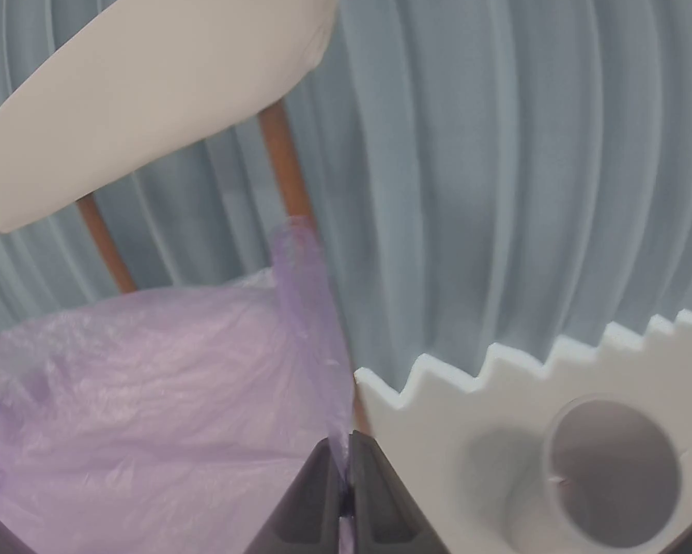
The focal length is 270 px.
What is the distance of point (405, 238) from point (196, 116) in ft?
1.177

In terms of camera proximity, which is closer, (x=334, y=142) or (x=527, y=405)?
(x=334, y=142)

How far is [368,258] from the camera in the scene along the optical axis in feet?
1.621

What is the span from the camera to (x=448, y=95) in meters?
0.365

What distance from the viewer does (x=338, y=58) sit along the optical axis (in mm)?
347

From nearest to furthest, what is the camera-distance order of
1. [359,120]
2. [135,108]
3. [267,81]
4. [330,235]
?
[267,81], [135,108], [359,120], [330,235]

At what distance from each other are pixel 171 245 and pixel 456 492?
720mm

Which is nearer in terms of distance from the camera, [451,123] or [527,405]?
[451,123]

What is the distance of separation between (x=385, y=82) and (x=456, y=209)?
0.239 m

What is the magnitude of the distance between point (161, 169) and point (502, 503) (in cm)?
85.4

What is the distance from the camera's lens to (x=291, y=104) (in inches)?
15.41

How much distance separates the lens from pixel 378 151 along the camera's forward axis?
1.164 ft

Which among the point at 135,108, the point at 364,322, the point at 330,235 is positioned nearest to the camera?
the point at 135,108

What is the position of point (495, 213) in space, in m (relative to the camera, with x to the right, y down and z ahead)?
(0.243, -0.107, 0.402)

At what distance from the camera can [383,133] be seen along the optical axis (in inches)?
14.15

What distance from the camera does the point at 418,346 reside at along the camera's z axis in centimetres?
63.4

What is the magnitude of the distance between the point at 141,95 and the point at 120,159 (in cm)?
7.9

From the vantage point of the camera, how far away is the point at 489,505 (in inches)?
13.93

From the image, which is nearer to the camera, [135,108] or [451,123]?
[135,108]

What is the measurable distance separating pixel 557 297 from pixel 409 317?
0.331 metres

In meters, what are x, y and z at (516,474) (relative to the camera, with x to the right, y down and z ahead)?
(0.342, 0.380, 0.389)

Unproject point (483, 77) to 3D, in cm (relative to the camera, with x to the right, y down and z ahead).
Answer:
(20.0, -29.4, 31.6)

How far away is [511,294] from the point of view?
570 mm
